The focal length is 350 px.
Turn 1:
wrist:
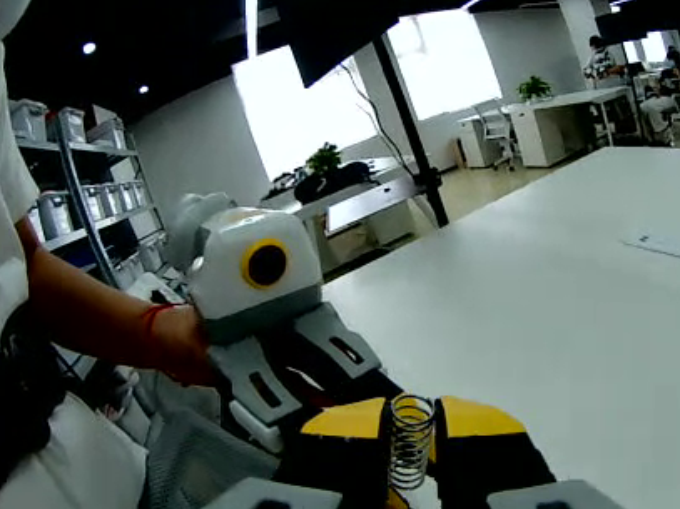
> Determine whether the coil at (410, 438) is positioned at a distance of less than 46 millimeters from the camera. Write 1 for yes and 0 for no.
0
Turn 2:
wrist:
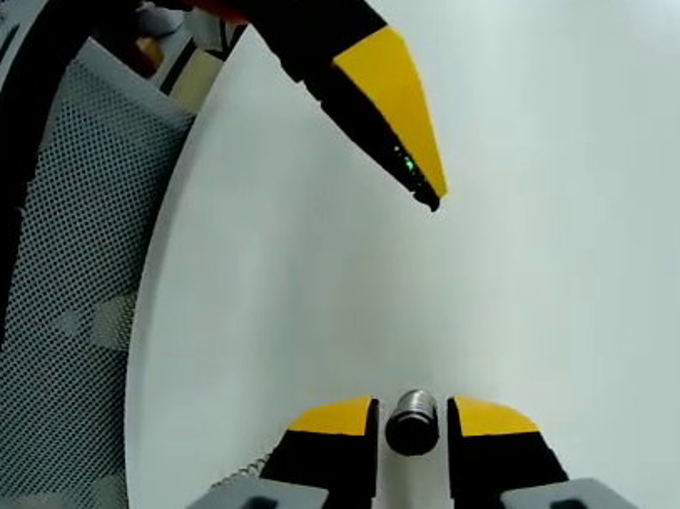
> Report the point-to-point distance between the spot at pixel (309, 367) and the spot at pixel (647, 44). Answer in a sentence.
The 3D distance between the spot at pixel (309, 367) and the spot at pixel (647, 44) comes to 348 millimeters.
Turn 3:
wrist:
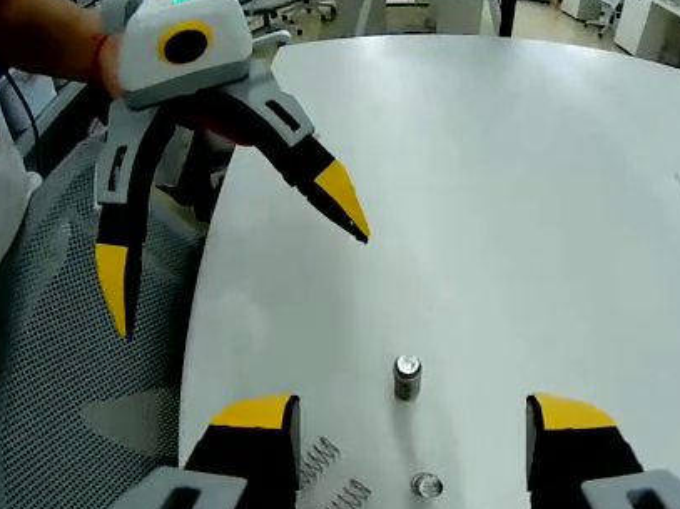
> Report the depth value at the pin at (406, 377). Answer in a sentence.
The z-distance from the camera to the pin at (406, 377) is 184 millimeters.
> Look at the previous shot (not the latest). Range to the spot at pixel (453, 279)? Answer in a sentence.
The distance between the lens and the spot at pixel (453, 279) is 157 millimeters.
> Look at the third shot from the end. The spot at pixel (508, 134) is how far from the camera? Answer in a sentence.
The distance between the lens and the spot at pixel (508, 134) is 3881 millimeters.
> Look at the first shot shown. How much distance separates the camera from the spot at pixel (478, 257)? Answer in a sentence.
The camera is separated from the spot at pixel (478, 257) by 634 millimeters.
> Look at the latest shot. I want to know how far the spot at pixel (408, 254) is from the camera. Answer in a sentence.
Along the camera's viewing axis, the spot at pixel (408, 254) is 288 millimeters out.
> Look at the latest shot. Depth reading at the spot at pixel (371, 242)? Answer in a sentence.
Looking through the camera, the spot at pixel (371, 242) is about 301 millimeters away.
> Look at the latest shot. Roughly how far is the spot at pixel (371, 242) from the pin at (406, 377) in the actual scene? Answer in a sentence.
The straight-line distance between the spot at pixel (371, 242) and the pin at (406, 377) is 141 millimeters.
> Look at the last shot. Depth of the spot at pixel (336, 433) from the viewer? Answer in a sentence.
The spot at pixel (336, 433) is at a depth of 213 millimeters.
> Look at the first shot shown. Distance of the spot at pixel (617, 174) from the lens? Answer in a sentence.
The spot at pixel (617, 174) appears at a camera distance of 690 millimeters.
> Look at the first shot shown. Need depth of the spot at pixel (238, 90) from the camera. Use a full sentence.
The distance between the camera and the spot at pixel (238, 90) comes out to 4251 millimeters.
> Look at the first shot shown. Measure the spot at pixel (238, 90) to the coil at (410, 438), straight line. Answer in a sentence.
In the real scene, the spot at pixel (238, 90) and the coil at (410, 438) are separated by 4916 millimeters, point to point.
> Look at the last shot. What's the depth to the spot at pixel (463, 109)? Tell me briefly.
The depth of the spot at pixel (463, 109) is 412 millimeters.
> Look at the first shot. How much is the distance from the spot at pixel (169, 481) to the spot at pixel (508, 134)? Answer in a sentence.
The straight-line distance between the spot at pixel (169, 481) and the spot at pixel (508, 134) is 4608 millimeters.
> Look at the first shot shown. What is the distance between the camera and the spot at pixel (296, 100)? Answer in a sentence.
The spot at pixel (296, 100) has a depth from the camera of 4367 millimeters.
